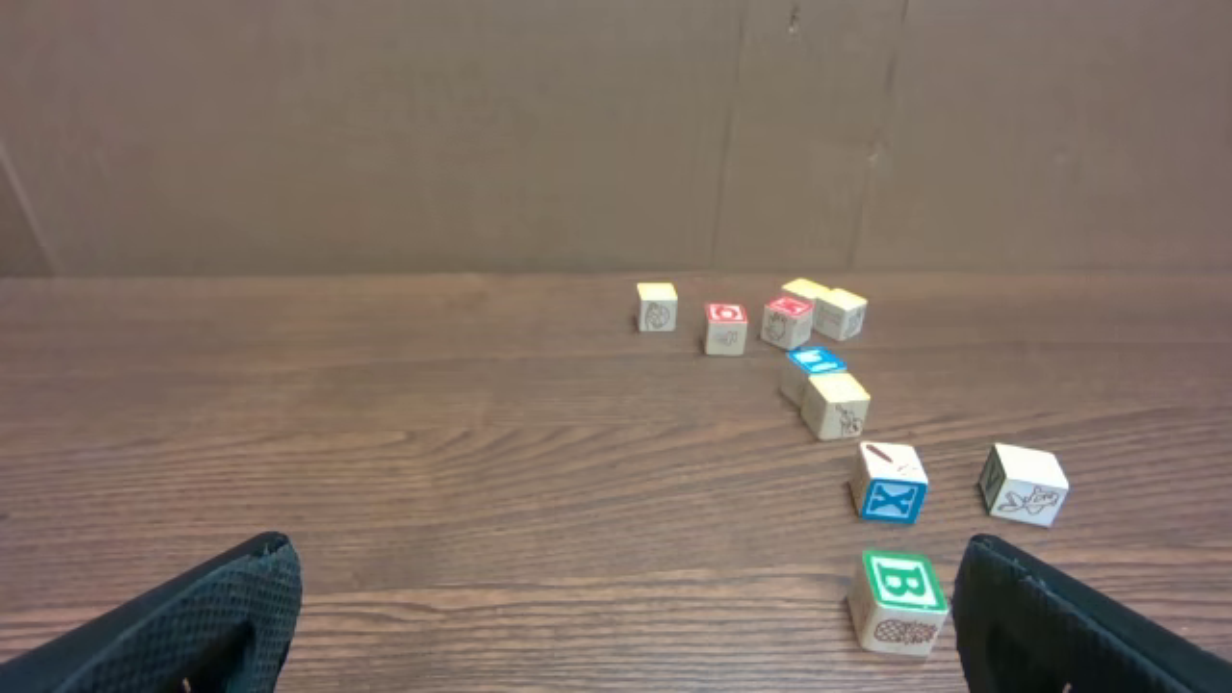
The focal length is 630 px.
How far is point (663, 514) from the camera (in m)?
0.336
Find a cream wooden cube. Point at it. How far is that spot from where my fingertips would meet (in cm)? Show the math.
Where the fingertips would meet: at (612, 569), depth ≈ 9.5 cm
Cream wooden cube: at (836, 397), depth ≈ 38.6 cm
Forward = object depth - fingertip depth = 38.6 - 9.5 = 29.1 cm
Right of the fingertips ≈ 13.5 cm
Down from the fingertips ≈ -0.3 cm
Total distance = sqrt(forward^2 + right^2 + down^2) = sqrt(29.1^2 + 13.5^2 + (-0.3)^2) = 32.1 cm
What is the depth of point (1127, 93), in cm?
58.5
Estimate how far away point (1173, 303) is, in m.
0.596
